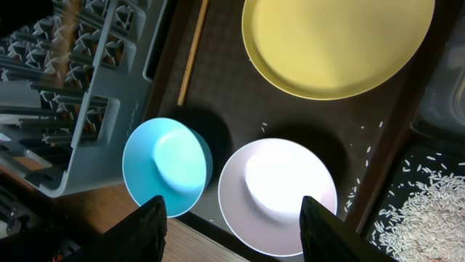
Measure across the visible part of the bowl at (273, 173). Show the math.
Actual size ≈ 12.1 cm
Opposite edges: (238, 237), (311, 152)
Apparent size = sqrt((311 - 238)^2 + (237 - 152)^2) = 112 px
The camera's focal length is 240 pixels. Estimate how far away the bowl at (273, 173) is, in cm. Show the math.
Depth = focal length * actual size / apparent size = 240 * 12.1 / 112 = 25.9 cm
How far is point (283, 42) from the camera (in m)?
0.277
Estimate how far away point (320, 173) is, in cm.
24.4
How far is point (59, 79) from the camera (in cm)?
38.6
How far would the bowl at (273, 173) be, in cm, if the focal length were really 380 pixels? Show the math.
Depth = focal length * actual size / apparent size = 380 * 12.1 / 112 = 41.1 cm
